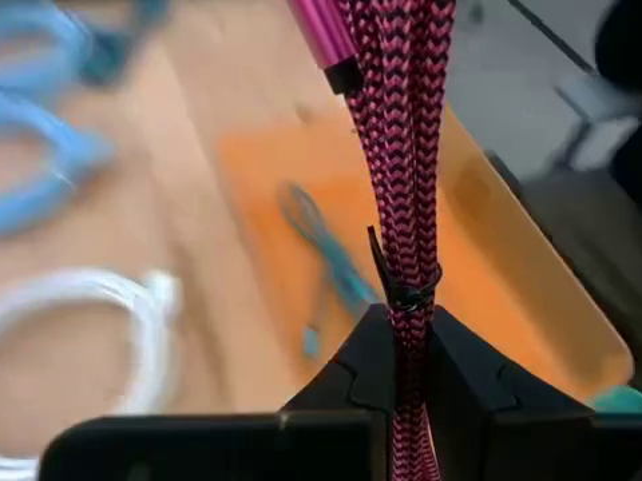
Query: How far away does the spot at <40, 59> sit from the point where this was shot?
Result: 43.9 centimetres
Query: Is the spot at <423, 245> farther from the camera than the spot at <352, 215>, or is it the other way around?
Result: the spot at <352, 215>
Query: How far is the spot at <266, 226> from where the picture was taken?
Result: 35.4 centimetres
